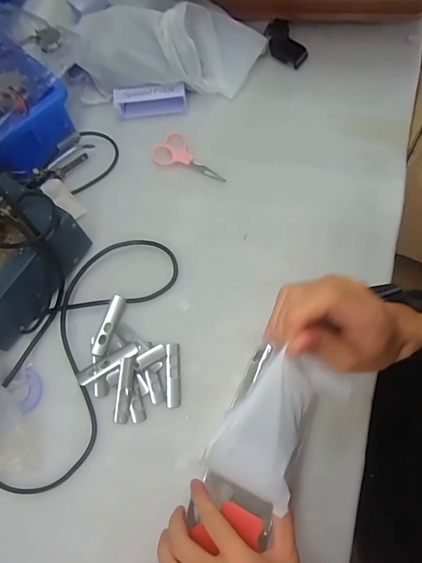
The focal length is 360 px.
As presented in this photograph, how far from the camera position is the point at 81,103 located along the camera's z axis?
632 millimetres

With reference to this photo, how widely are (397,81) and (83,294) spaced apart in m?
0.55

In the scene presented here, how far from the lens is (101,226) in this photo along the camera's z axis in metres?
0.54

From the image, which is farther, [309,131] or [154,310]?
[309,131]

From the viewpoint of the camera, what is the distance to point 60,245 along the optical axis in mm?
474

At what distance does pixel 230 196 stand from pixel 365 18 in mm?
363

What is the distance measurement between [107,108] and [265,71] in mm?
239

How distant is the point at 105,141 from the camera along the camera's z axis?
23.22 inches

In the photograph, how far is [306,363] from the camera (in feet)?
0.81

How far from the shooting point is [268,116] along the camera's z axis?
58.8cm

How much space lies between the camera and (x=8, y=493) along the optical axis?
1.265 ft

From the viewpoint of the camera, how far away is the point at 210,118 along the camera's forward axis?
23.13 inches

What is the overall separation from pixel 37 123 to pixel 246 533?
541mm

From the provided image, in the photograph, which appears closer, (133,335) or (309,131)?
(133,335)

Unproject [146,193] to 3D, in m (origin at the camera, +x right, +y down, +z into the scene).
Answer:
(-0.085, -0.108, 0.548)

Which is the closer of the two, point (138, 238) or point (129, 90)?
point (138, 238)

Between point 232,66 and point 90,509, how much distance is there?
2.029 feet

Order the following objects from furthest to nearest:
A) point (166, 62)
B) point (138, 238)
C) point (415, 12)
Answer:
point (415, 12) → point (166, 62) → point (138, 238)

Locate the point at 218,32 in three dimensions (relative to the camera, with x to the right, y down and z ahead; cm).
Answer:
(1.6, -32.1, 58.8)

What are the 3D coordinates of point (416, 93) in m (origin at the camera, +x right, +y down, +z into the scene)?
(0.307, -0.263, 0.593)

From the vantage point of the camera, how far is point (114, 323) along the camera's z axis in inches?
18.28

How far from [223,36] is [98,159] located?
24.2cm

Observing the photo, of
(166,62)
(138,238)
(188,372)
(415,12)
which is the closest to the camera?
(188,372)
